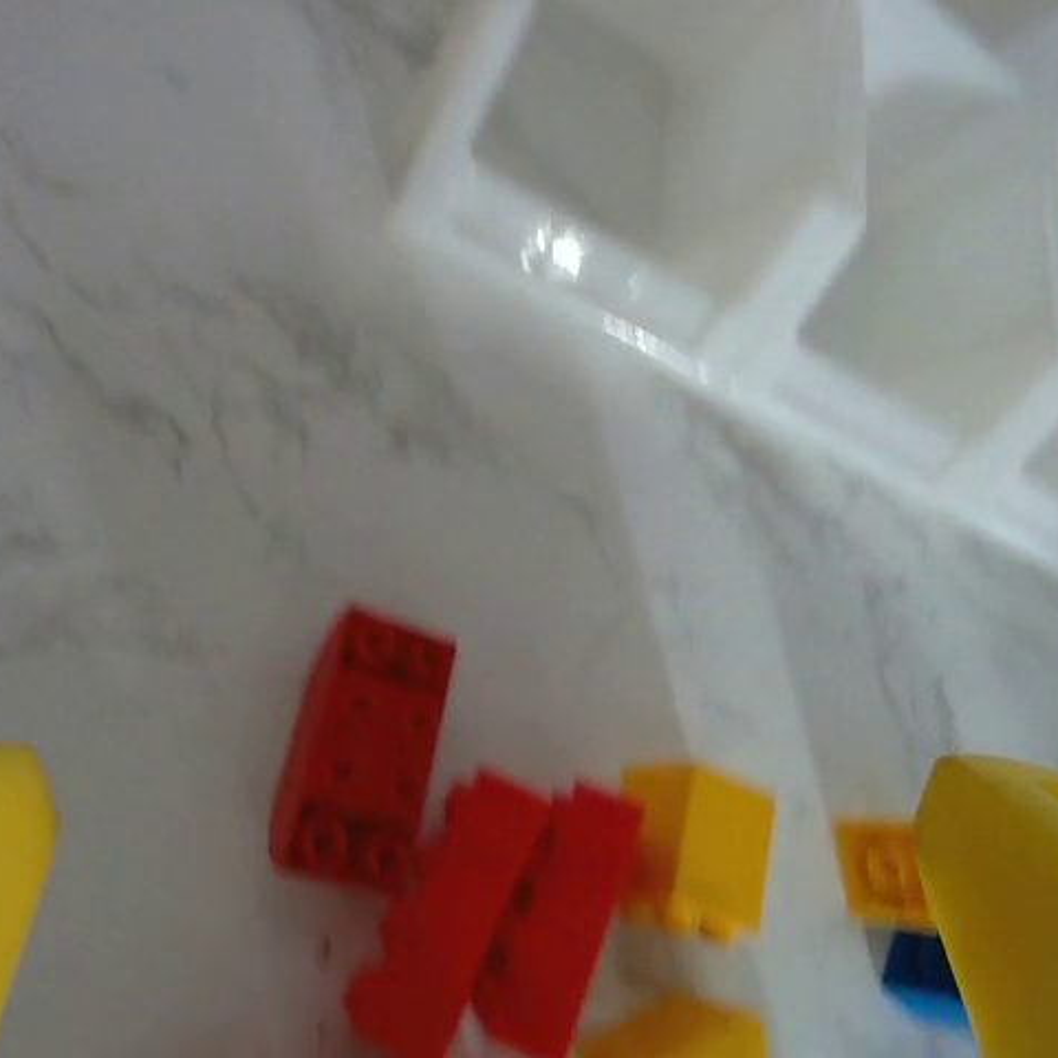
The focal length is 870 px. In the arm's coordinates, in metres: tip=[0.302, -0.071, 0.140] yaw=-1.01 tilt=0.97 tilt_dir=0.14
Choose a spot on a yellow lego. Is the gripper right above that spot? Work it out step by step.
Yellow lego: pixel (699, 849)
Going straight down, the gripper lands at: (201, 806)
Offset right in the picture ≈ 0.124 m
Offset up in the picture ≈ -0.009 m
Picture right, in the arm's axes = (cos(yaw), sin(yaw)) = (cos(-1.01), sin(-1.01)) = (0.532, -0.847)
Picture up, in the arm's axes = (-sin(yaw), cos(yaw)) = (0.847, 0.532)
Move = offset right * picture right + offset up * picture up = 0.124 * (0.532, -0.847) + (-0.009) * (0.847, 0.532) = (0.058, -0.110) m
New position = tip + move = (0.302, -0.071) + (0.058, -0.110) = (0.360, -0.181) m
Distance to move = sqrt(0.058^2 + (-0.110)^2) = 0.124 m
Lined up (within 0.02 m)? 0.124 >= 0.02, so no
